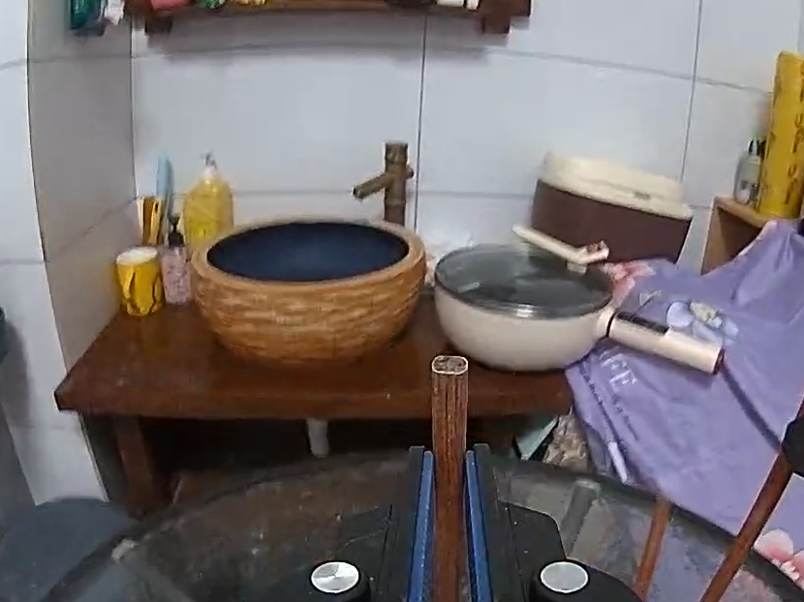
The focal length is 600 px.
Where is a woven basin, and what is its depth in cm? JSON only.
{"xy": [308, 288], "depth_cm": 79.0}
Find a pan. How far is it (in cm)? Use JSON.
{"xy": [521, 317], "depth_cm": 82.8}
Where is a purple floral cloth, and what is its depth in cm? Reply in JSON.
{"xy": [763, 395], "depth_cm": 80.0}
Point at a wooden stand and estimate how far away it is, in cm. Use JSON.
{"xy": [163, 376], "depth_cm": 83.0}
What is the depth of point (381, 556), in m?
0.085
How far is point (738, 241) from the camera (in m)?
1.250
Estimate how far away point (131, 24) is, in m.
0.957
